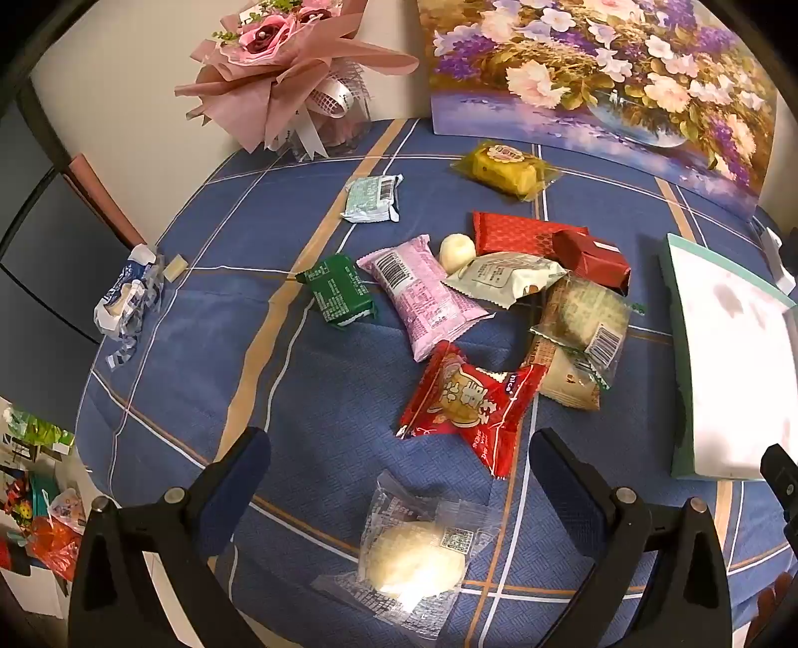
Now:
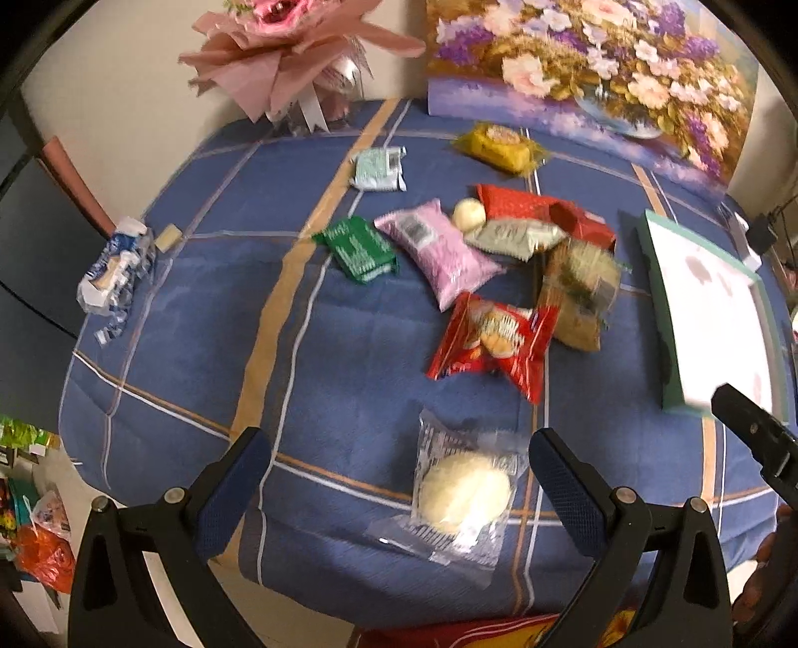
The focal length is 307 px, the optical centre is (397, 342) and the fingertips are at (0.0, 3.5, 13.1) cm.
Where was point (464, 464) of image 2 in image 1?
[408, 539]
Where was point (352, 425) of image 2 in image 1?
[318, 475]
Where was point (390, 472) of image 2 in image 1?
[350, 527]
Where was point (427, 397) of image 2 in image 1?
[393, 456]
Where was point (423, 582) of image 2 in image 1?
[369, 635]
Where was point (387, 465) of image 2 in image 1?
[347, 519]
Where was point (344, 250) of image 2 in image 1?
[321, 295]
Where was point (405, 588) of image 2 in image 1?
[352, 636]
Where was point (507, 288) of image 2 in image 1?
[493, 336]
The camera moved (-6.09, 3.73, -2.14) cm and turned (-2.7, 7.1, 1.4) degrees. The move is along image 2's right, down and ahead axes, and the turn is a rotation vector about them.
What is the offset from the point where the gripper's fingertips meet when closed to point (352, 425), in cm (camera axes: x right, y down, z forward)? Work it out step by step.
In image 1: (318, 475)
Lens distortion: too large to triangulate
Depth ≈ 27.5 cm
Right of the camera ≈ -4.1 cm
Down from the camera ≈ 7.7 cm
From the fingertips = (right, down, depth) - fingertips = (-4.1, 7.7, 27.5) - (0.0, 3.5, 13.1) = (-4.1, 4.2, 14.4) cm
If I closed now, would that point be between the fingertips? no
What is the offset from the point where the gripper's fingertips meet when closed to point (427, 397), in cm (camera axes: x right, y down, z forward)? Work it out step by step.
In image 1: (393, 456)
Lens distortion: small
Without the rotation = (393, 456) rotated by (2.7, -7.1, -1.4) degrees = (358, 441)
Shift in x = 358 - 427 = -69 px
Pixels from centre = 358 - 397 = -39 px
Depth = (focal length · move right - pixels from centre · move ahead) / shift = (307 · (-6.09) - (-39) · (-2.14)) / (-69) = (-1869.63 - 83.46) / (-69) = -1953.09 / (-69) = 28.3 cm
Right of the camera = (x - centre x) · depth / focal length = (427 - 397) · 28.3 / 307 = 2.8 cm
Down from the camera = (y - centre y) · depth / focal length = (397 - 342) · 28.3 / 307 = 5.1 cm
From the fingertips = (right, down, depth) - fingertips = (2.8, 5.1, 28.3) - (0.0, 3.5, 13.1) = (2.8, 1.6, 15.2) cm
If I closed now, would that point be between the fingertips? no
